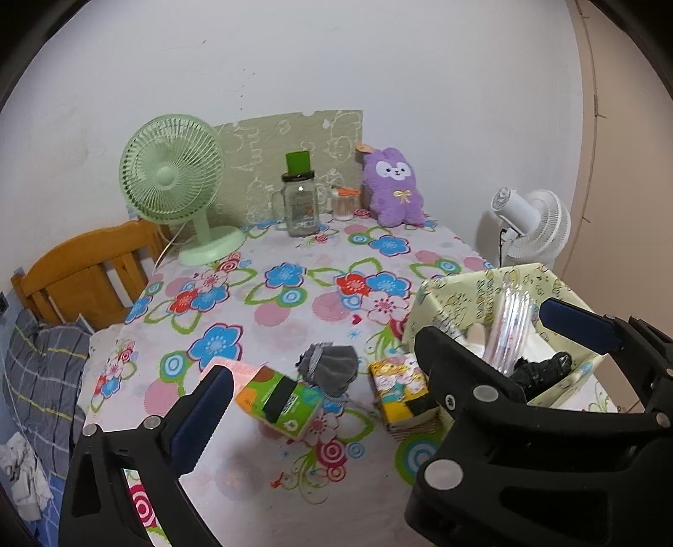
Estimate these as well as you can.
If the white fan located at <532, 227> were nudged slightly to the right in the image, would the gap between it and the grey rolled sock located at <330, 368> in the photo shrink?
no
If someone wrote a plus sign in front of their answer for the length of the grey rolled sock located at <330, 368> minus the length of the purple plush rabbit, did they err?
yes
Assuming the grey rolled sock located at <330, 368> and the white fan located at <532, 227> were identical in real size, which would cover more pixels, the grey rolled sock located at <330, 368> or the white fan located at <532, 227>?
the grey rolled sock
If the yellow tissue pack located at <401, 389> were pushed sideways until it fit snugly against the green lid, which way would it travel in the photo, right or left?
left
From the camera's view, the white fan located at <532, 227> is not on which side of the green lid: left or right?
left
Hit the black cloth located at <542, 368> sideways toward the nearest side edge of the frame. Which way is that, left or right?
right
